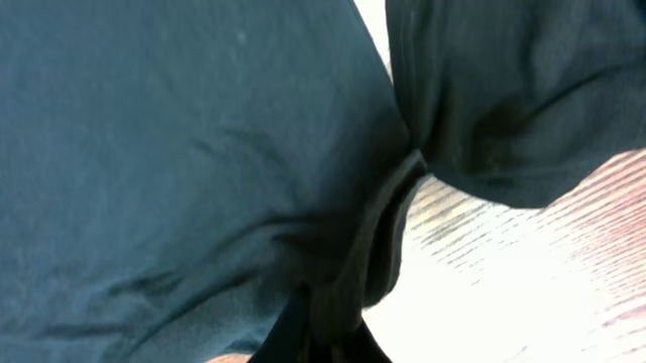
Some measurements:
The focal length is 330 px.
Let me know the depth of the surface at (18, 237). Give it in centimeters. 23.6
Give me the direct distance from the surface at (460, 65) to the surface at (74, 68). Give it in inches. 8.5
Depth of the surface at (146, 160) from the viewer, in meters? 0.204
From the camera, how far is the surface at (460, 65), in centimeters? 14.7
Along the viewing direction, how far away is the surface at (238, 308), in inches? 8.3
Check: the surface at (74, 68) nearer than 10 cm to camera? no
